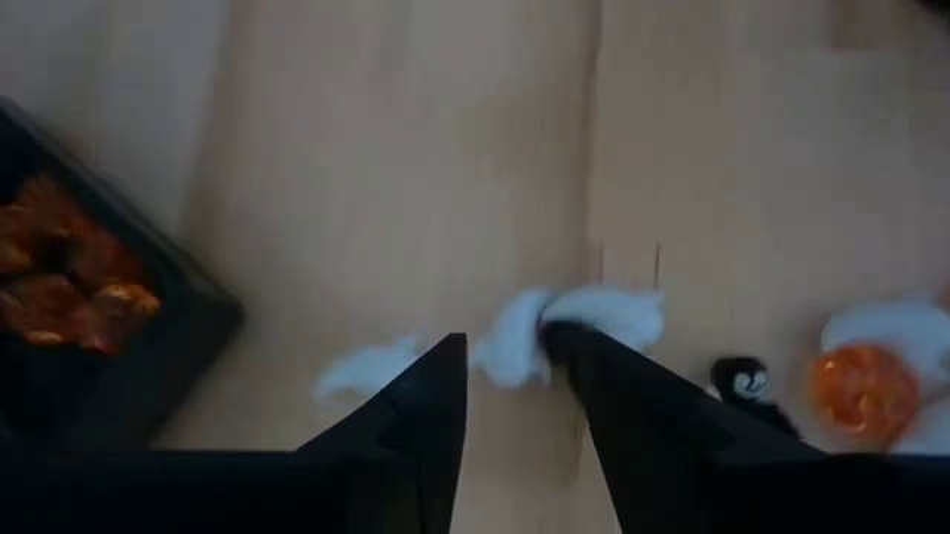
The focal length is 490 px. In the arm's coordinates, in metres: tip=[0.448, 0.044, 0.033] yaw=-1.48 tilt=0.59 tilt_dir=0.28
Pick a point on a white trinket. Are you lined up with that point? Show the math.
White trinket: pixel (518, 340)
Where the gripper would land: (526, 355)
Gap right in the picture ≈ -0.003 m
Gap up in the picture ≈ 0.004 m
Picture right, in the arm's axes = (cos(yaw), sin(yaw)) = (cos(-1.48), sin(-1.48)) = (0.091, -0.996)
Picture up, in the arm's axes = (-sin(yaw), cos(yaw)) = (0.996, 0.091)
Move = gap right × picture right + gap up × picture up = -0.003 × (0.091, -0.996) + 0.004 × (0.996, 0.091) = (0.004, 0.003) m
Target = tip + move = (0.448, 0.044) + (0.004, 0.003) = (0.452, 0.047) m
Length of the move = √(0.004² + 0.003²) = 0.005 m
Lined up (within 0.02 m)? 0.005 < 0.02, so yes
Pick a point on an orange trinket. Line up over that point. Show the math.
Orange trinket: pixel (858, 389)
Where the gripper would land: (526, 355)
Gap right in the picture ≈ 0.087 m
Gap up in the picture ≈ -0.009 m
Picture right, in the arm's axes = (cos(yaw), sin(yaw)) = (cos(-1.48), sin(-1.48)) = (0.091, -0.996)
Picture up, in the arm's axes = (-sin(yaw), cos(yaw)) = (0.996, 0.091)
Move = gap right × picture right + gap up × picture up = 0.087 × (0.091, -0.996) + (-0.009) × (0.996, 0.091) = (-0.001, -0.087) m
Target = tip + move = (0.448, 0.044) + (-0.001, -0.087) = (0.447, -0.043) m
Length of the move = √((-0.001)² + (-0.087)²) = 0.087 m
Lined up before moving (within 0.02 m)? 0.087 ≥ 0.02, so no
